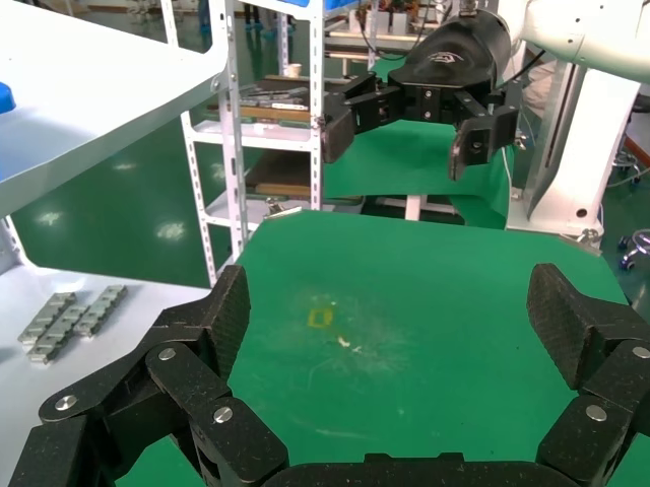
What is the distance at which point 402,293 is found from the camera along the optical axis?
25.97 inches

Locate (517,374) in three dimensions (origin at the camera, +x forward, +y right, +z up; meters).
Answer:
(0.532, 0.240, -0.164)

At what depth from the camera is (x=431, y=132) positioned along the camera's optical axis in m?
1.408

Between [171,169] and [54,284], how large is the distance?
2.293m

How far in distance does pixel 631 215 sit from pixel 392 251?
8.826 ft

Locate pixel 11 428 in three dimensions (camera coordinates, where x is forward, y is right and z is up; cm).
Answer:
(59.2, -40.2, -23.9)

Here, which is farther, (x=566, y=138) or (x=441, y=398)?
(x=566, y=138)

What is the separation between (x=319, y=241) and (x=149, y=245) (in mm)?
1751

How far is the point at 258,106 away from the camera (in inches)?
66.09

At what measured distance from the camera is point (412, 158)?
147.1 cm

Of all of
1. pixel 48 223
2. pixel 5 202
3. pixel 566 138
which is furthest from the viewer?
pixel 48 223

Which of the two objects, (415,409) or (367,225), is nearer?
(415,409)

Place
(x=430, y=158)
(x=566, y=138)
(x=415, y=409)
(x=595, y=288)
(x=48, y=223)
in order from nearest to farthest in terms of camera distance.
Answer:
1. (x=415, y=409)
2. (x=595, y=288)
3. (x=430, y=158)
4. (x=566, y=138)
5. (x=48, y=223)

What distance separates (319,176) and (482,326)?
106.8cm

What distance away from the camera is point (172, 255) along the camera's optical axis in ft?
7.284

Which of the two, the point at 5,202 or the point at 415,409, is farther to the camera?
the point at 415,409

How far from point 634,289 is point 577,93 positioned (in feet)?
3.432

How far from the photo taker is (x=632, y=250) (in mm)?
2348

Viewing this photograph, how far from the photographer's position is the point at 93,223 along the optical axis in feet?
7.998

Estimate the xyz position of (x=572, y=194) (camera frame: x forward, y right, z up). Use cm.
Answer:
(194.2, 113.2, 22.7)

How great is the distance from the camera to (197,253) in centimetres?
224.4

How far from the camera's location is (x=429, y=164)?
146.8 centimetres

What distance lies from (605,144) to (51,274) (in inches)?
78.92
